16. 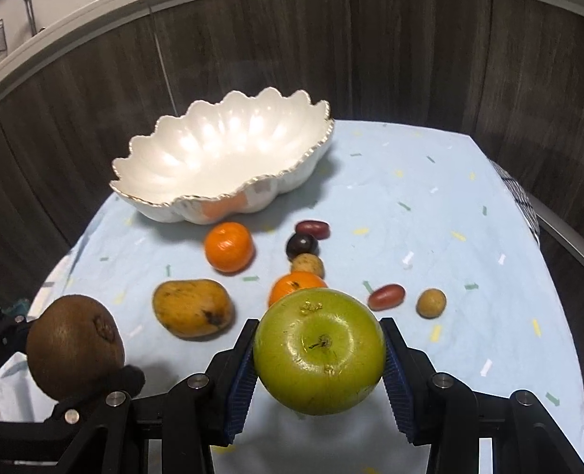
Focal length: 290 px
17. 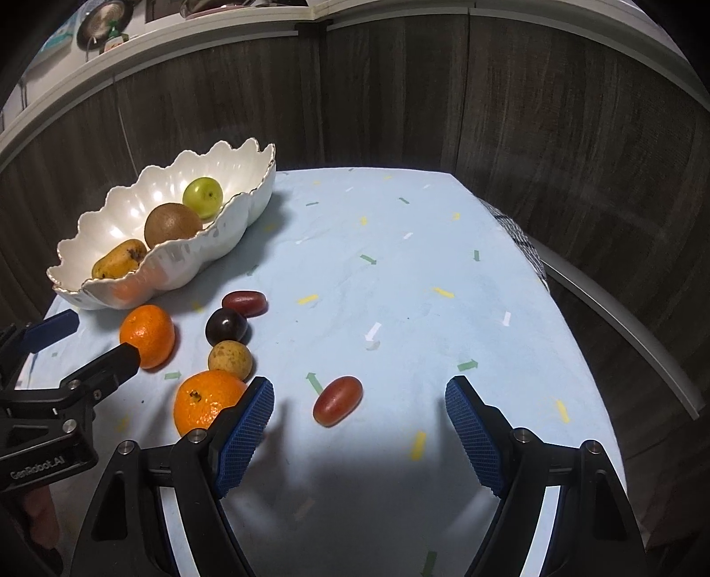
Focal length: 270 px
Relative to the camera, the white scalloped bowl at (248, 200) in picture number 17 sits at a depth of 183 mm.
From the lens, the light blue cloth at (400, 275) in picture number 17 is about 206 mm away.
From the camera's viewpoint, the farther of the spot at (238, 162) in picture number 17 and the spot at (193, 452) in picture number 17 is the spot at (238, 162) in picture number 17.
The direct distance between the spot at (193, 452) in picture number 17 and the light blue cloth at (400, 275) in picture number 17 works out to 177 mm.
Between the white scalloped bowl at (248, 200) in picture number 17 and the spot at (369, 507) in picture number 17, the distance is 210 mm.
